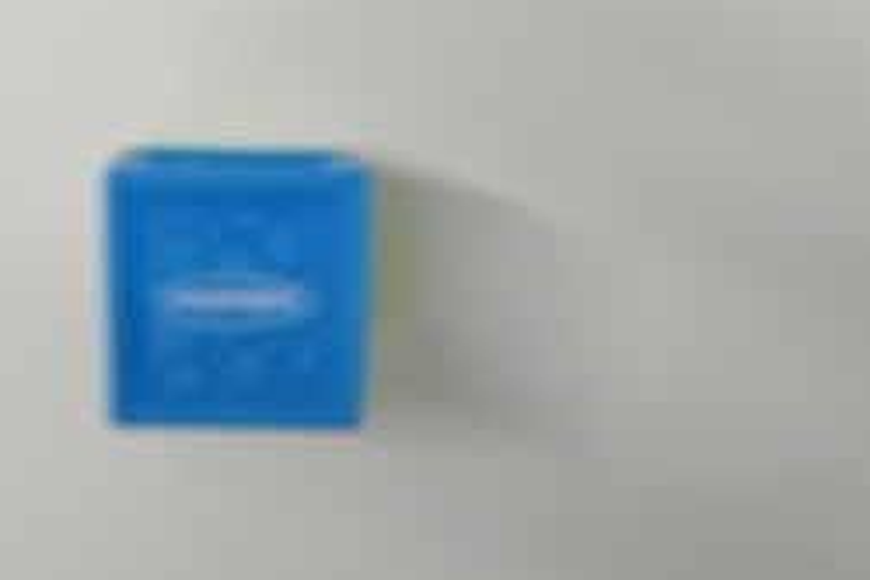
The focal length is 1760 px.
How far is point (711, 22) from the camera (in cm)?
44.0
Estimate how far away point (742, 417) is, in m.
0.47
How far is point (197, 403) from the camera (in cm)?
36.1
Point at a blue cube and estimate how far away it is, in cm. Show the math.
Location: (239, 249)
Edges: (113, 288), (368, 288)
Size in the image = 368 − 113 = 255 px
Actual size ≈ 5.1 cm
Depth = focal length × actual size / size in the image = 1760 × 5.1 / 255 = 35.2 cm
